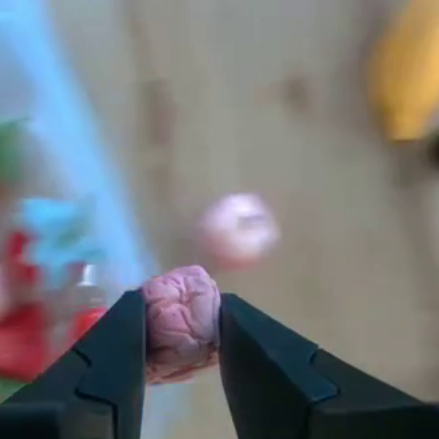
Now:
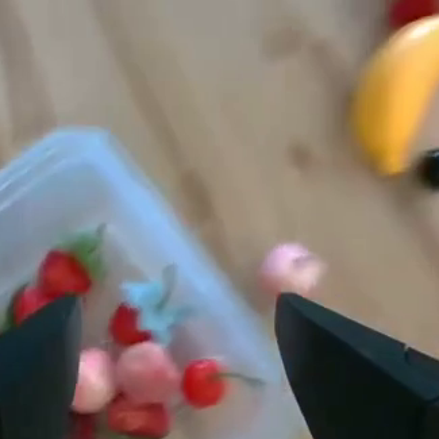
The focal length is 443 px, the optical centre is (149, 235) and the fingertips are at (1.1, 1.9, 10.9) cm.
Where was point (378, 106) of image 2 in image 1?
[411, 45]
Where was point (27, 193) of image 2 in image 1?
out of view
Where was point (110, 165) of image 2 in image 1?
[34, 43]
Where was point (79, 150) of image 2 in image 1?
out of view
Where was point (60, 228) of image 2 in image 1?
out of view
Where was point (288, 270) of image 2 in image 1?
[231, 227]
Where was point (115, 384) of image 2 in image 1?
out of view
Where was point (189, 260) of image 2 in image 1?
[113, 191]
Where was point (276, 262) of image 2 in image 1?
[219, 215]
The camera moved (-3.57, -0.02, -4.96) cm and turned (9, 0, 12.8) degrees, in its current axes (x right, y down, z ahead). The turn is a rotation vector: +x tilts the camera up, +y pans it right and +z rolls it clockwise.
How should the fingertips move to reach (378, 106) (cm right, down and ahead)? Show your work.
Match in image 1: (411, 45)
Lens distortion: small
Without the rotation = (411, 45) rotated by (-9, 0, -12.8) degrees = (357, 73)
Shift in y = 73 - 106 = -33 px
Pixels from centre = 73 - 235 = -162 px
Depth = (focal length * move down - pixels from centre * move ahead) / shift = (443 * (-0.02) - (-162) * (-4.96)) / (-33) = (-8.86 - 803.52) / (-33) = -812.38 / (-33) = 24.6 cm
Right of the camera ≈ 12.9 cm
Down from the camera ≈ -7.3 cm
Offset = (right, down, depth) - fingertips = (12.9, -7.3, 24.6) - (1.1, 1.9, 10.9) = (11.8, -9.2, 13.7) cm
Between the fingers? no
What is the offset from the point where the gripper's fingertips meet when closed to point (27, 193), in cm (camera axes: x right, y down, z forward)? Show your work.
Match in image 1: out of view, so can't triangulate
Depth by eye ≈ 22.0 cm
Right of the camera = (x - centre x) * depth / focal length = (27 - 149) * 22.0 / 443 = -6.1 cm
Down from the camera = (y - centre y) * depth / focal length = (193 - 235) * 22.0 / 443 = -2.1 cm
Offset = (right, down, depth) - fingertips = (-6.1, -2.1, 22.0) - (1.1, 1.9, 10.9) = (-7.2, -4.0, 11.1) cm
Between the fingers? no
